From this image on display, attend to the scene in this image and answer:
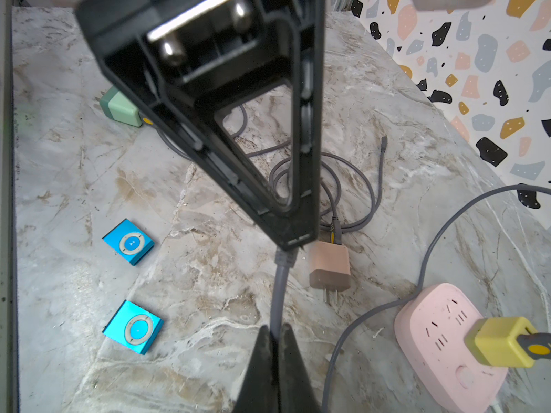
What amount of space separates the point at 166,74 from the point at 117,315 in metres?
0.219

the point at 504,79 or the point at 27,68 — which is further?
the point at 504,79

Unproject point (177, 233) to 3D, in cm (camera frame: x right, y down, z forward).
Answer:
(-11.0, 2.8, 26.0)

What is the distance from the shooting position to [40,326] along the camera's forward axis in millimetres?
200

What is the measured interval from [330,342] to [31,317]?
0.275 metres

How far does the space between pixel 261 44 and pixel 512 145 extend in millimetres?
599

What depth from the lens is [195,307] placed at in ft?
0.758

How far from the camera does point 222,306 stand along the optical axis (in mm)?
236

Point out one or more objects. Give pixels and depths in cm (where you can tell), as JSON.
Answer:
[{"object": "grey cable", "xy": [277, 286]}, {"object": "pink-brown charger", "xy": [329, 266], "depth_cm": 25.1}]

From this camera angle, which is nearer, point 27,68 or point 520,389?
point 520,389

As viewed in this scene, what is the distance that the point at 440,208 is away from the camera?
1.210 feet

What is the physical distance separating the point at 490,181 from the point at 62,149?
0.673 meters

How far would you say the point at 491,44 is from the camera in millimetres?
429

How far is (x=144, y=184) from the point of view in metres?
0.277

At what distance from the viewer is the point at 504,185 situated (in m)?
0.439

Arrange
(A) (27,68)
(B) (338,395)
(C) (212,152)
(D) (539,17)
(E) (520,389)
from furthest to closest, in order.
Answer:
(D) (539,17) → (A) (27,68) → (E) (520,389) → (B) (338,395) → (C) (212,152)

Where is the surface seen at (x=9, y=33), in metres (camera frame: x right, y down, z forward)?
(-0.388, -0.236, 0.337)

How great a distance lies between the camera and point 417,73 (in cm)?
55.3
